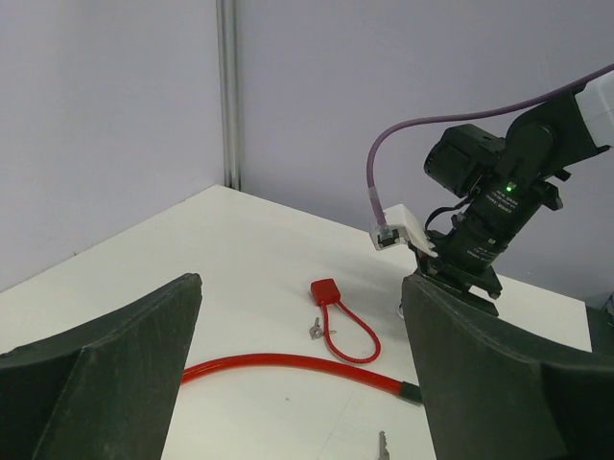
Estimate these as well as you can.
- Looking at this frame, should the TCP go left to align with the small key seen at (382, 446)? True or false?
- False
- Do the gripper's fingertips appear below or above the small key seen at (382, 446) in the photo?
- Above
